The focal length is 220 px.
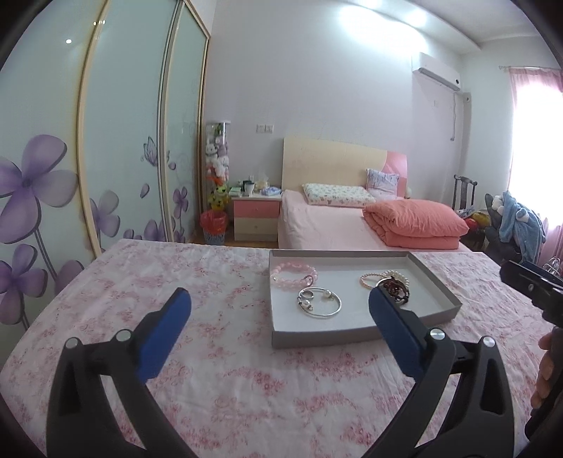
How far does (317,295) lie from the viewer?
35.0cm

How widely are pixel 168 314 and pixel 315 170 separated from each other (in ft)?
7.365

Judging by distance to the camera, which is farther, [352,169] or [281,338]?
[352,169]

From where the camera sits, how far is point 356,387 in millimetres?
190

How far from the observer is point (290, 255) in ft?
1.401

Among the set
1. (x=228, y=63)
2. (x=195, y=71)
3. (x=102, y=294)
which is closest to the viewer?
(x=102, y=294)

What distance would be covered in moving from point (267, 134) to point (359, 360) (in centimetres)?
221.9

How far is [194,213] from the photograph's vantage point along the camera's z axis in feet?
7.015

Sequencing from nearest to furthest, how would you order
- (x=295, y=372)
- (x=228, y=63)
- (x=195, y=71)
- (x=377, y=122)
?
(x=295, y=372) < (x=195, y=71) < (x=228, y=63) < (x=377, y=122)

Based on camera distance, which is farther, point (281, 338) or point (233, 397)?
point (281, 338)

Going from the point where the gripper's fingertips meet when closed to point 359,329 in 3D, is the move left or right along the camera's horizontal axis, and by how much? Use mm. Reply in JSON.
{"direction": "right", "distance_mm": 99}

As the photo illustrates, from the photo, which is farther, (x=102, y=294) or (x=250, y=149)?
(x=250, y=149)

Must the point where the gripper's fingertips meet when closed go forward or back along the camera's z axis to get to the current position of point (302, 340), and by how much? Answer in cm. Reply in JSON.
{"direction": "forward", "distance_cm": 10.8}

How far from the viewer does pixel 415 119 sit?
2055 millimetres

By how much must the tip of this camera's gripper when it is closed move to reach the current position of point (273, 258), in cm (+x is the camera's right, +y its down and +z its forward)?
(-1.3, 2.1, 29.0)

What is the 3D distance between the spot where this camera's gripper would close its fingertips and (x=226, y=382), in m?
0.159

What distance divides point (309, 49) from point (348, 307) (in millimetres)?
2530

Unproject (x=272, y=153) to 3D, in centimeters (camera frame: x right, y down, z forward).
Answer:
(-8.5, -80.4, 218.0)

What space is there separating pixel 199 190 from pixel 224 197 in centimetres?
39.1

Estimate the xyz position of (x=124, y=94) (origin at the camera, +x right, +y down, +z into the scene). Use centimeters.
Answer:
(-81.6, -70.3, 73.4)

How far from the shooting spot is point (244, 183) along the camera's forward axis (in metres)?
2.116

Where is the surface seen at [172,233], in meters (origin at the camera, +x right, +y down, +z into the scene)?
(-0.852, 0.027, 1.552)

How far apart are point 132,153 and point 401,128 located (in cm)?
268.7

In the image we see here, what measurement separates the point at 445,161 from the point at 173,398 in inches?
134.15

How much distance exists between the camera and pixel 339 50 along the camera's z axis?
5.678 ft

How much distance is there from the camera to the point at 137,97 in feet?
2.818

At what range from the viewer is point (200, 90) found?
1.783 metres
